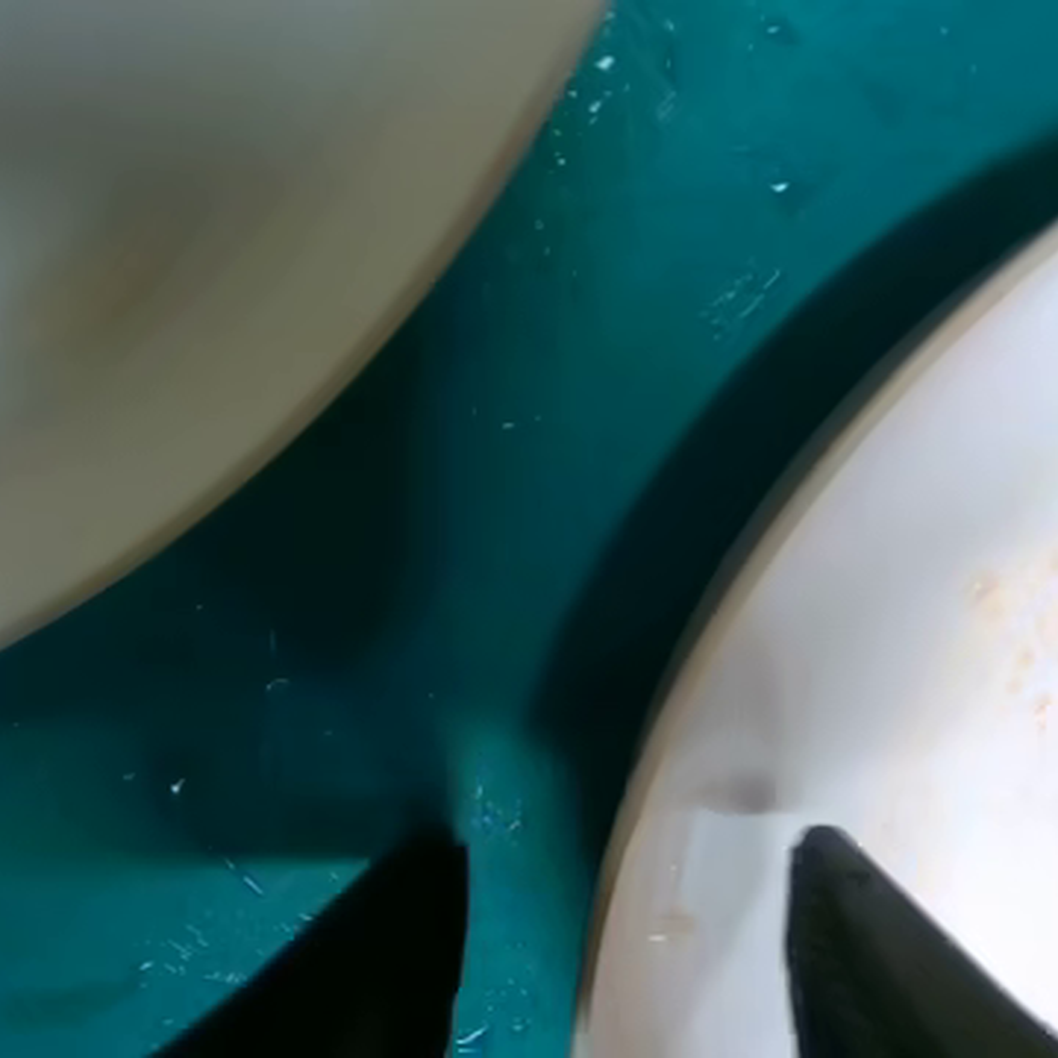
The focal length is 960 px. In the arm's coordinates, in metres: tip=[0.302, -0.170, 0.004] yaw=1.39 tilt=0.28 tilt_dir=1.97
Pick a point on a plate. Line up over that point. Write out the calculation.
Plate: at (39, 324)
Spot straight below the gripper: (610, 841)
Error right in the picture ≈ -0.047 m
Error up in the picture ≈ 0.053 m
Picture right, in the arm's axes = (cos(yaw), sin(yaw)) = (cos(1.39), sin(1.39)) = (0.180, 0.984)
Picture up, in the arm's axes = (-sin(yaw), cos(yaw)) = (-0.984, 0.180)
Move = error right × picture right + error up × picture up = -0.047 × (0.180, 0.984) + 0.053 × (-0.984, 0.180) = (-0.061, -0.037) m
Target = tip + move = (0.302, -0.170) + (-0.061, -0.037) = (0.241, -0.207) m
Length of the move = √((-0.061)² + (-0.037)²) = 0.071 m
Lined up already (within 0.02 m)? 0.071 ≥ 0.02, so no
